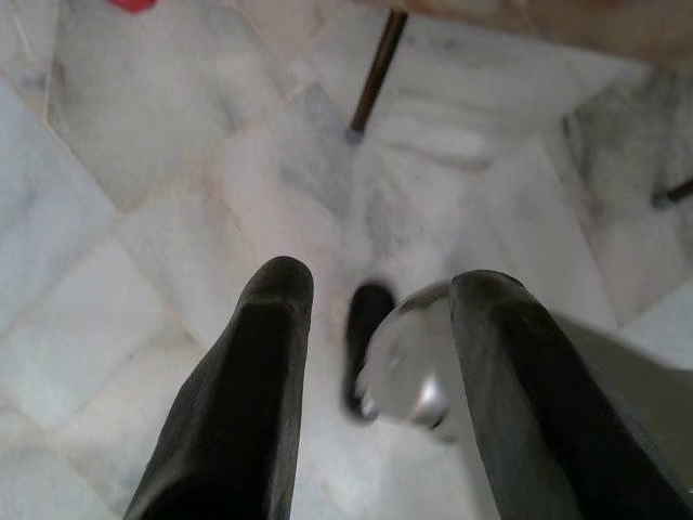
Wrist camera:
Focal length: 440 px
The marble floor located at <131, 217> from pixel <249, 146>, distance?
a: 90 mm b: 194 mm c: 419 mm
b
What's the camera depth reading for the marble floor located at <131, 217>?
a: 322 mm b: 624 mm c: 2349 mm d: 1211 mm
b
Depth to pixel <80, 256>, please.
a: 1277 mm b: 623 mm
b
What is the distance between the camera and pixel <135, 440>?
a: 428 mm b: 632 mm
b
I want to know how far pixel <319, 145> is from the camera.
a: 1134 mm b: 633 mm
b
Find the distance between pixel <22, 334> and the camera.
a: 405 mm b: 624 mm
b
Can you tell how far pixel <48, 337> is from the camera?
a: 339 mm b: 1151 mm c: 625 mm d: 184 mm
c
please estimate depth for pixel <249, 146>
a: 629 mm b: 1042 mm
a
